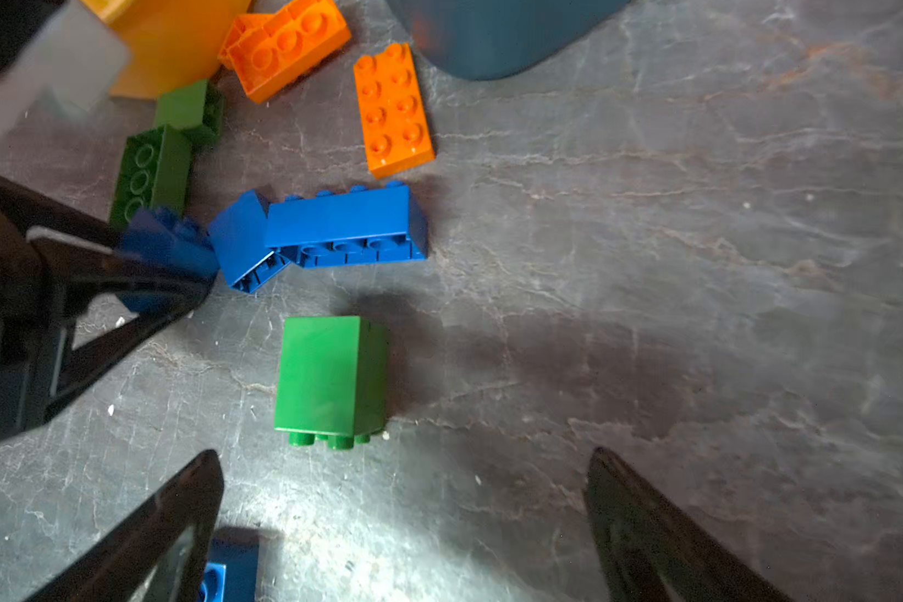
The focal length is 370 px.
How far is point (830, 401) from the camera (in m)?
0.114
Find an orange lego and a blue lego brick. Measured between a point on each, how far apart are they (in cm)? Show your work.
Orange lego: pixel (398, 146), depth ≈ 17.7 cm
Blue lego brick: pixel (365, 226), depth ≈ 14.5 cm
Offset in the image plane ≈ 4.1 cm
Depth offset = 17.7 - 14.5 = 3.2 cm
Total distance = √(offset in the image plane² + depth offset²) = √(4.1² + 3.2²) = 5.2 cm
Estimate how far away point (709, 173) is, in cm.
14.2
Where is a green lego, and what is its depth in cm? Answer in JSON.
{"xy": [336, 350], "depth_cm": 13.4}
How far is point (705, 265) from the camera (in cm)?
13.4
